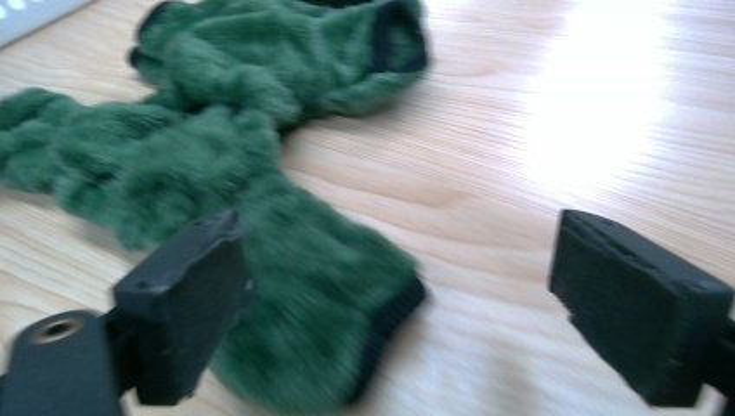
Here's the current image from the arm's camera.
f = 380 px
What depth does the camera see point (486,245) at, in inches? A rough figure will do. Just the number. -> 6
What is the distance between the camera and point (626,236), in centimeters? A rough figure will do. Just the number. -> 8
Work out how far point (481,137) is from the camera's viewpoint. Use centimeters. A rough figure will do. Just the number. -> 19
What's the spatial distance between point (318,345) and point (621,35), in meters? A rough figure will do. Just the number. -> 0.26
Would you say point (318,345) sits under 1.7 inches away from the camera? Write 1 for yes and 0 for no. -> 0
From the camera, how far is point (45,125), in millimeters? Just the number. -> 190
